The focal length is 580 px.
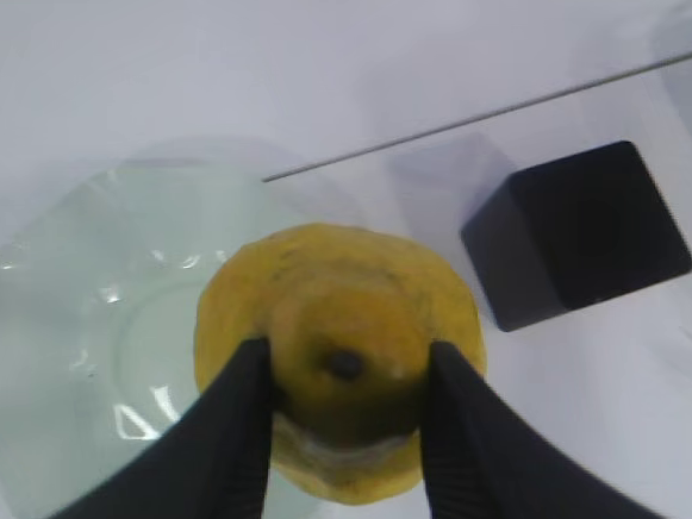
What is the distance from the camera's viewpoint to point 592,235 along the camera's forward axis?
30.0 centimetres

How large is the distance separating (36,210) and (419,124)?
270mm

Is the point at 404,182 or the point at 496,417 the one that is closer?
the point at 496,417

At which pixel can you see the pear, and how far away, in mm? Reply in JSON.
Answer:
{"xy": [336, 333], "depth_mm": 105}

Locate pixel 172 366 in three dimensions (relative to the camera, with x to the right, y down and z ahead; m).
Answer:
(-0.108, 0.066, 0.368)

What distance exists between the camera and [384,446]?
0.113 meters

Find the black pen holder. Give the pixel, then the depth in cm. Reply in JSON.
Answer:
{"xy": [580, 232], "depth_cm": 30.0}

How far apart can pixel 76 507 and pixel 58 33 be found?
0.438 m

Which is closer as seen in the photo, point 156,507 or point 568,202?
point 156,507

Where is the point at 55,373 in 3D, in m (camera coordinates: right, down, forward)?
(-0.169, 0.066, 0.344)

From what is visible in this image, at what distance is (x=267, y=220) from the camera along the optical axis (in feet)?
1.172

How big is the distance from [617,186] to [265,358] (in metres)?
0.258

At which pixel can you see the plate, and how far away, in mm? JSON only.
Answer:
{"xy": [51, 333], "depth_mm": 347}

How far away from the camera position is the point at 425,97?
0.425m

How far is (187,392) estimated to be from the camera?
365mm

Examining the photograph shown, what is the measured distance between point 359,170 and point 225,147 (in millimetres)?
95

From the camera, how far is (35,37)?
41.7 cm

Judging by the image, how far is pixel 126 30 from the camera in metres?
0.423

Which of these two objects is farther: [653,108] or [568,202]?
[653,108]

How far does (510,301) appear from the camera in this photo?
354 mm
